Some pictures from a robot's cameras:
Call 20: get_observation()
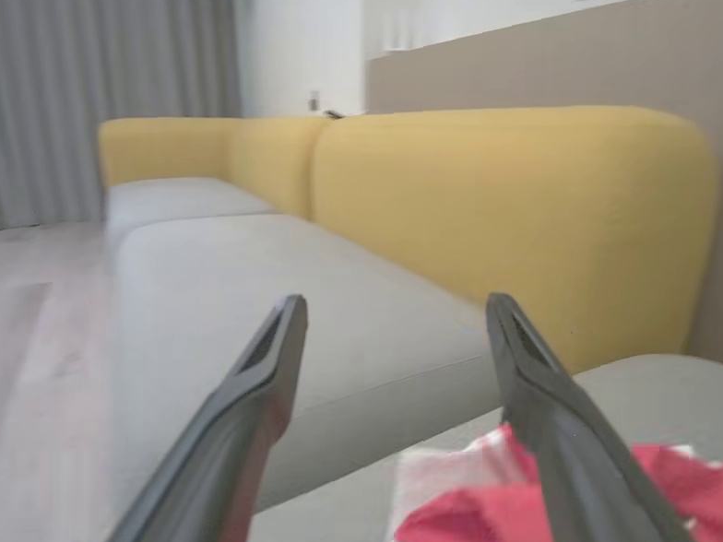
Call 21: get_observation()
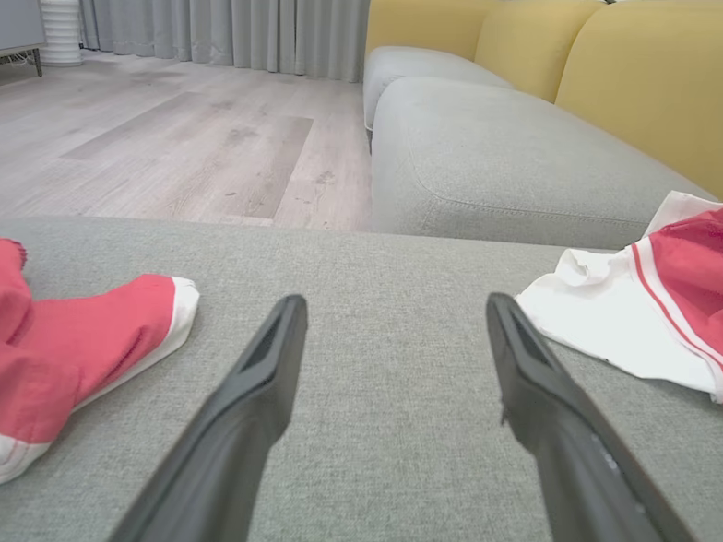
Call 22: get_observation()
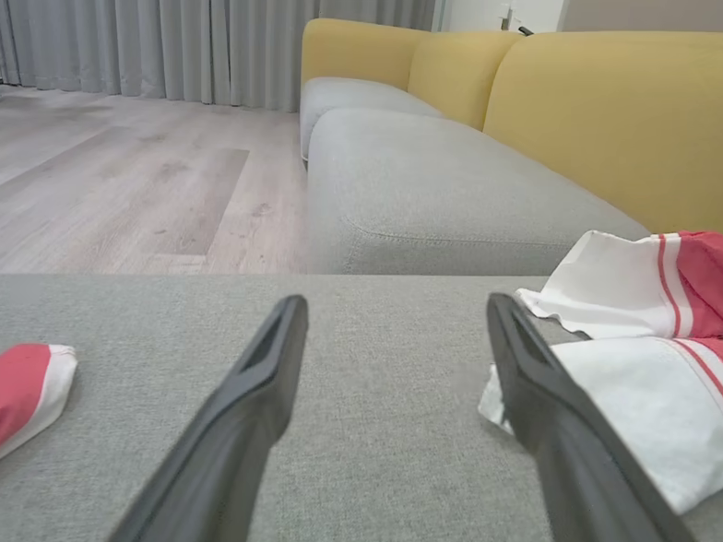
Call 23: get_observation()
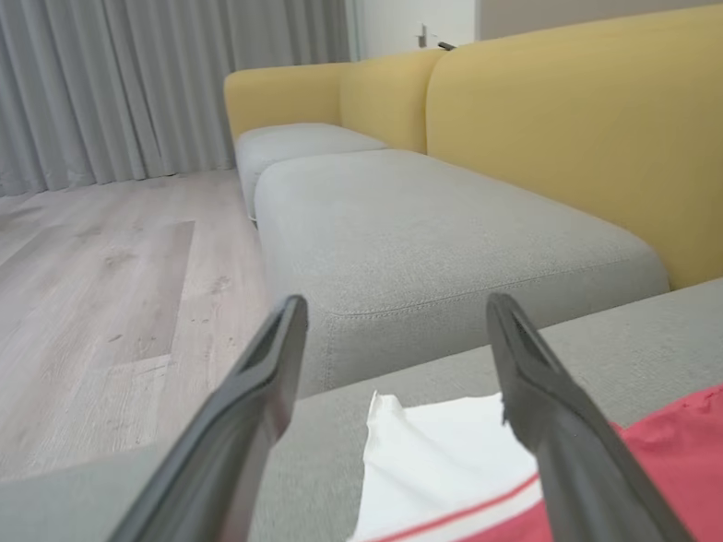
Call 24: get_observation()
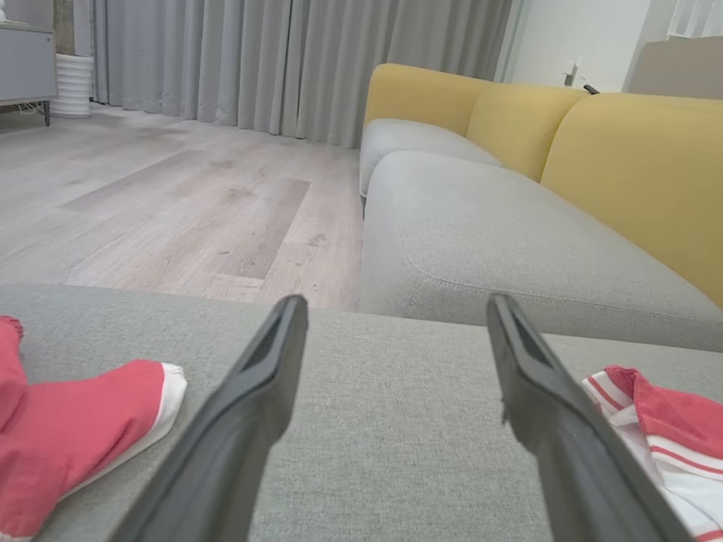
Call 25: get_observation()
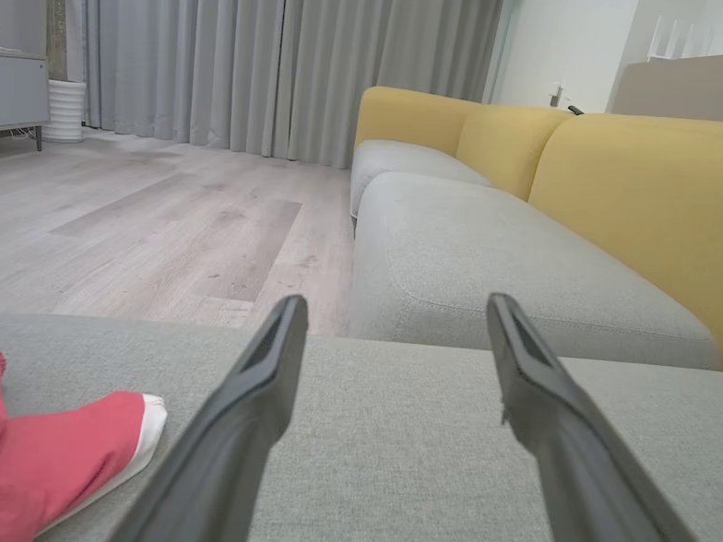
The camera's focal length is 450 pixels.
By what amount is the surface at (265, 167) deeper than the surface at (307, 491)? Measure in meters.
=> 2.94
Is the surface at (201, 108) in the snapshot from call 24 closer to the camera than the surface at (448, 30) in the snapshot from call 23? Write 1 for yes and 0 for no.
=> 0
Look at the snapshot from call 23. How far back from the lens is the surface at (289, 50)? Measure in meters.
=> 3.29
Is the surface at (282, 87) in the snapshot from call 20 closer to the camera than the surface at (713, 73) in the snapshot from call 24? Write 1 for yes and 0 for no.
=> 0
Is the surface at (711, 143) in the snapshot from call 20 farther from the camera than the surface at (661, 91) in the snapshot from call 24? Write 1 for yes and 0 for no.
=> 0
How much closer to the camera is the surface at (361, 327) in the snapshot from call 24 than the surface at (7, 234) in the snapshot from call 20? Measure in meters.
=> 2.35
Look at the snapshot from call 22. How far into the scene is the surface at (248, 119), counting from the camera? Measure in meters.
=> 2.93
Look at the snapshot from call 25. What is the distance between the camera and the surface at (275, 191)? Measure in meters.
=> 2.53
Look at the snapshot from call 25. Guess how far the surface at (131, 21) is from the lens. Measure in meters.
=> 3.28
